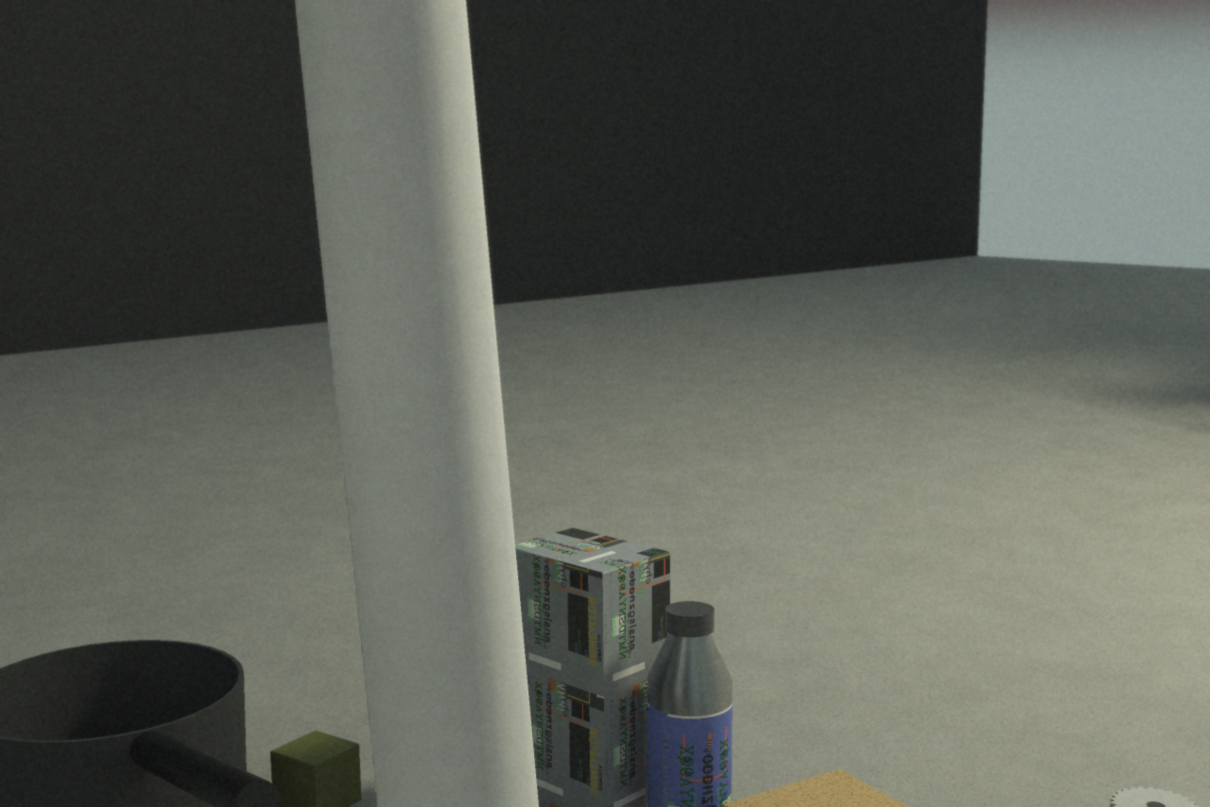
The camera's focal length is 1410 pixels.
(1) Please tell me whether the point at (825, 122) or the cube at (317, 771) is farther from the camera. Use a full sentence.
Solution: From the camera's viewpoint, the farther of the point at (825, 122) and the cube at (317, 771) is the point at (825, 122).
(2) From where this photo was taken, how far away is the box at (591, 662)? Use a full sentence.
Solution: Seen from the camera, the box at (591, 662) lies at a depth of 0.868 meters.
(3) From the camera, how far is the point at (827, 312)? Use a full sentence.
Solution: The estimated depth of the point at (827, 312) from the camera is 3.668 meters.
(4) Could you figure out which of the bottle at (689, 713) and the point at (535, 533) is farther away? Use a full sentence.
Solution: Between the bottle at (689, 713) and the point at (535, 533), the more distant from the lens is the point at (535, 533).
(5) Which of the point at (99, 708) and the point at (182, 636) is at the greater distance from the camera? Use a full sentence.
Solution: Out of the point at (99, 708) and the point at (182, 636), the one further from the camera is the point at (182, 636).
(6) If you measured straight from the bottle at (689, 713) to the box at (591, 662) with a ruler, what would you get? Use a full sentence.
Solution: The bottle at (689, 713) and the box at (591, 662) sit about 0.068 meters from each other.
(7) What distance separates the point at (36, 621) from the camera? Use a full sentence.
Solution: The estimated depth of the point at (36, 621) from the camera is 1.296 meters.
